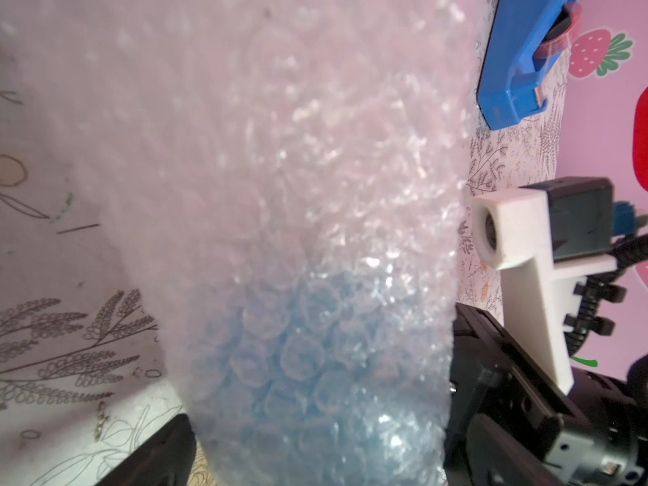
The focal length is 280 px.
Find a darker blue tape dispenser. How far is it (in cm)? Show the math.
Pixel: (532, 23)
Opposite edges: (486, 53), (549, 69)
Size in the image = sqrt((549 - 486)^2 + (69 - 53)^2) = 65 px
Real size ≈ 5.5 cm
Depth = focal length * real size / size in the image = 280 * 5.5 / 65 = 23.7 cm
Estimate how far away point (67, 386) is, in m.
0.091
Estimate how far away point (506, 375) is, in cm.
13.9
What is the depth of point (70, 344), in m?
0.090
